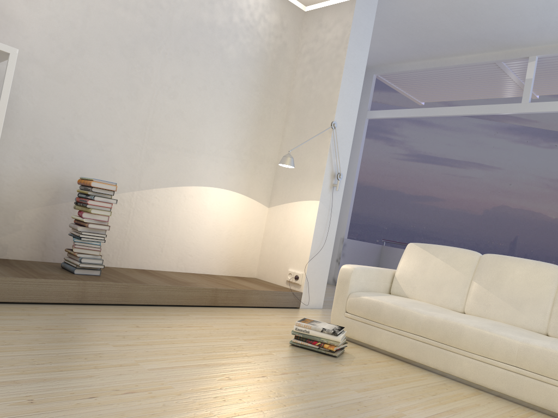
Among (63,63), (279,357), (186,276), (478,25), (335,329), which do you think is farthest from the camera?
(478,25)

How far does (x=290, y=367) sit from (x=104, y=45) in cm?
289

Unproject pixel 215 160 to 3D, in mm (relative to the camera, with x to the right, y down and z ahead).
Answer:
(-624, -474, 4752)

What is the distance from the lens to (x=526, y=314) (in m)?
3.33

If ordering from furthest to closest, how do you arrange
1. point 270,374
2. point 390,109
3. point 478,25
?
point 390,109 > point 478,25 > point 270,374

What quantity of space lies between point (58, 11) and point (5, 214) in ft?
5.10

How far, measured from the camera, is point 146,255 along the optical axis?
4334mm

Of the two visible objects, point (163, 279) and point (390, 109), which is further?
point (390, 109)

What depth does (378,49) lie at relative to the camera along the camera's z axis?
278 inches

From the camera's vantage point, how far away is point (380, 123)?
11155 millimetres

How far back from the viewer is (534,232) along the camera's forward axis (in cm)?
1073

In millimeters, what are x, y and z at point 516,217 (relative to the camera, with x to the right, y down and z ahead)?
(5309, 201, 10786)

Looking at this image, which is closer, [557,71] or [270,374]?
[270,374]

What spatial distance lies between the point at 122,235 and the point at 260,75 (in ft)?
7.16

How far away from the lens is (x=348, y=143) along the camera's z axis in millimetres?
5043

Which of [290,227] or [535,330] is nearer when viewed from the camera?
[535,330]

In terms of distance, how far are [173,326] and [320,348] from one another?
3.15ft

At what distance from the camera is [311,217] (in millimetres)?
4855

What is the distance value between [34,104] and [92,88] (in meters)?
0.47

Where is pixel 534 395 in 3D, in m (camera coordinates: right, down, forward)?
(1.44, 1.05, 2.73)

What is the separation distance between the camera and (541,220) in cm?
1074

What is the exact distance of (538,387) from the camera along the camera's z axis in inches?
107

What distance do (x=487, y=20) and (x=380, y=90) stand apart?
19.7ft
